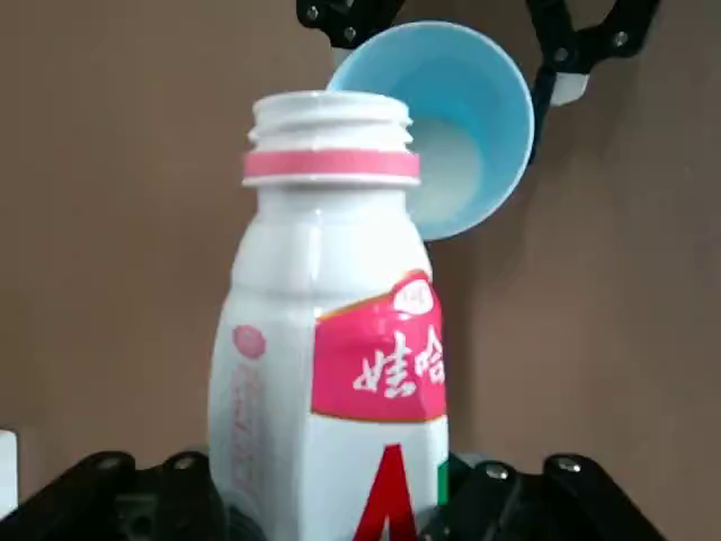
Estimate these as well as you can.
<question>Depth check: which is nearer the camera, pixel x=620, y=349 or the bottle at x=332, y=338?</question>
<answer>bottle at x=332, y=338</answer>
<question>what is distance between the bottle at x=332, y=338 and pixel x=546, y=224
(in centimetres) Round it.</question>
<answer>18</answer>
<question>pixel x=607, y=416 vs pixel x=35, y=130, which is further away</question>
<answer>pixel x=35, y=130</answer>
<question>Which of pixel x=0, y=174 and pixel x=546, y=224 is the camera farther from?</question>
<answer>pixel x=0, y=174</answer>
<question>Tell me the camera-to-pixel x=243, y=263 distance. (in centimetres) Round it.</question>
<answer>9</answer>
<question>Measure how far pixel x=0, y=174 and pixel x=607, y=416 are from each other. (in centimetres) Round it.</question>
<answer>38</answer>
